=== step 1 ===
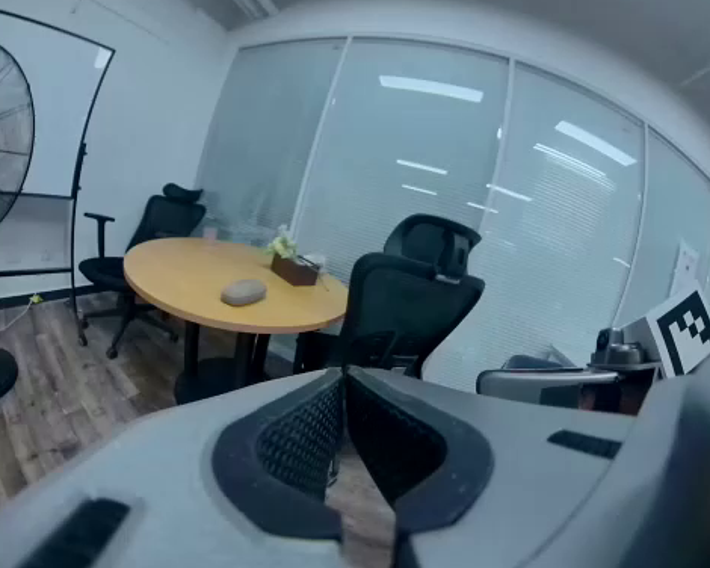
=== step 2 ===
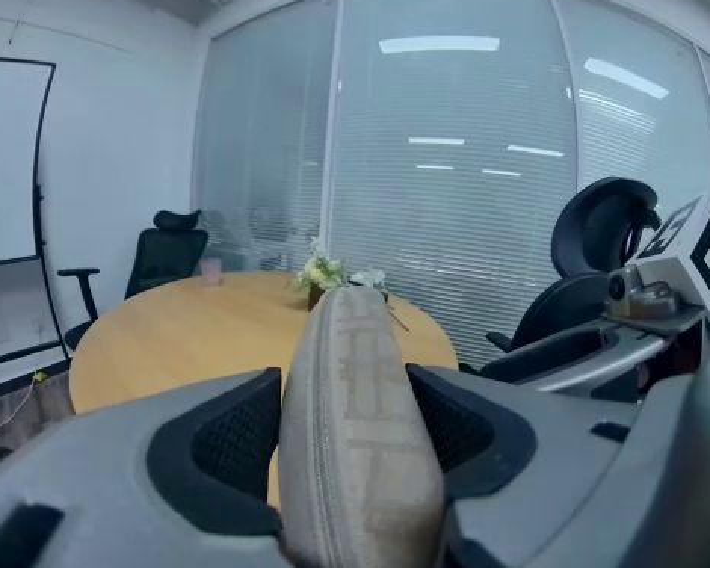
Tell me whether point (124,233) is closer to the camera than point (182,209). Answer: yep
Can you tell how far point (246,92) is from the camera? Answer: Looks like 0.975 m.
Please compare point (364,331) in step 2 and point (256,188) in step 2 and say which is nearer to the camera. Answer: Point (364,331) in step 2, by the look of it.
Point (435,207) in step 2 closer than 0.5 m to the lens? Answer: nope
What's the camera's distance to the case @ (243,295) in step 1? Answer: The camera is 0.618 m from the case @ (243,295) in step 1.
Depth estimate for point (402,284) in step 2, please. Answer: Depth: 0.993 m.
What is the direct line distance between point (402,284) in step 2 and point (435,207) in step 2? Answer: About 0.353 m apart.
